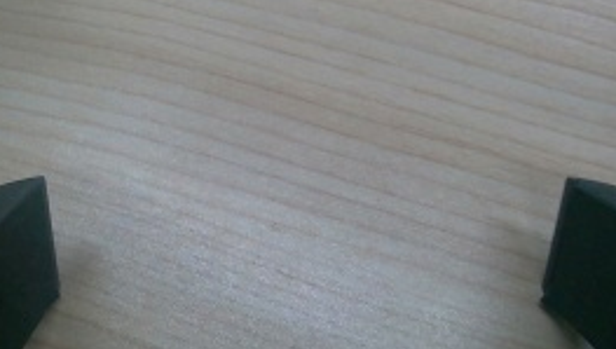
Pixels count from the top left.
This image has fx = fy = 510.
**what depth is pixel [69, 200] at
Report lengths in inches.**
4 in.

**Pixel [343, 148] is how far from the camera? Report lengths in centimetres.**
11 cm.

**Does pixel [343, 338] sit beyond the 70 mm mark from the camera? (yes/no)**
Yes.

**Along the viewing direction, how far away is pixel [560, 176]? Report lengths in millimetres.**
114 mm.

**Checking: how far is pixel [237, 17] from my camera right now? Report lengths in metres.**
0.12 m.

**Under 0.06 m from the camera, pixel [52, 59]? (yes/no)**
No.

